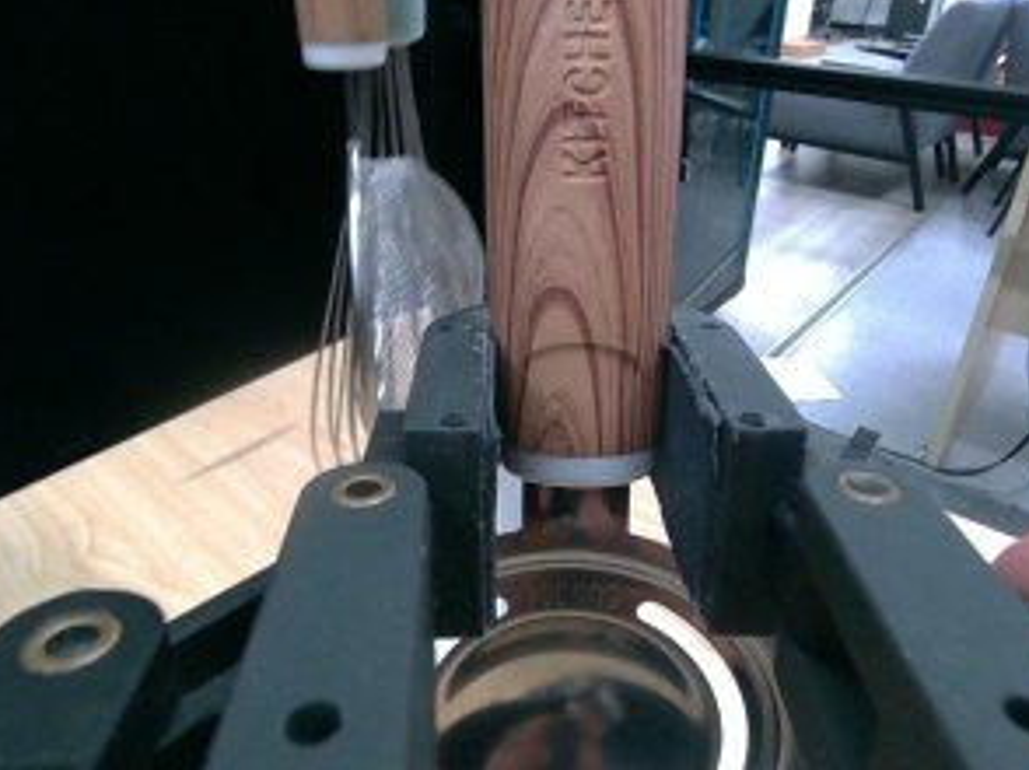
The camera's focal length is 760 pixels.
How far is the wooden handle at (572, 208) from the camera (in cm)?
9.4
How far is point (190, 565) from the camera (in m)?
0.430
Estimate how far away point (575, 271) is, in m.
0.094
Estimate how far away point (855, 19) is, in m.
4.242
